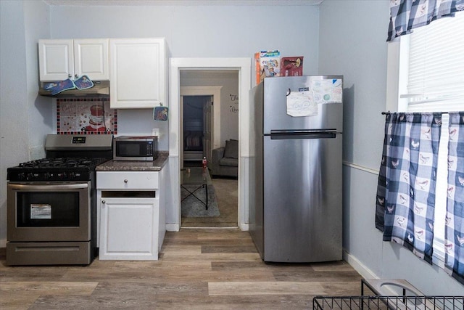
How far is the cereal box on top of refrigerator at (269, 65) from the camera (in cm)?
322.1
